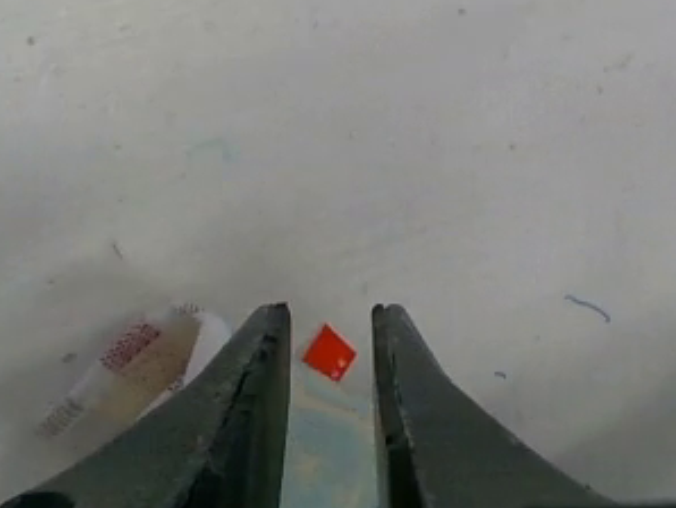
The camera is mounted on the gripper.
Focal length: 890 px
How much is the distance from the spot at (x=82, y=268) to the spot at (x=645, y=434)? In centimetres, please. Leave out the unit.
21.7
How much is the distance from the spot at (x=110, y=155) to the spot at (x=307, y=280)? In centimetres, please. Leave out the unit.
6.7
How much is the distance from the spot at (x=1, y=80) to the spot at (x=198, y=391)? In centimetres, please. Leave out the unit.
14.0
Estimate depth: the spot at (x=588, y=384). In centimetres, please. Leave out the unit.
31.7
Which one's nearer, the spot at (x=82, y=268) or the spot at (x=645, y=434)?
spot at (x=82, y=268)
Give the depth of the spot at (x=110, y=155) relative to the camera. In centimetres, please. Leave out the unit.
23.0
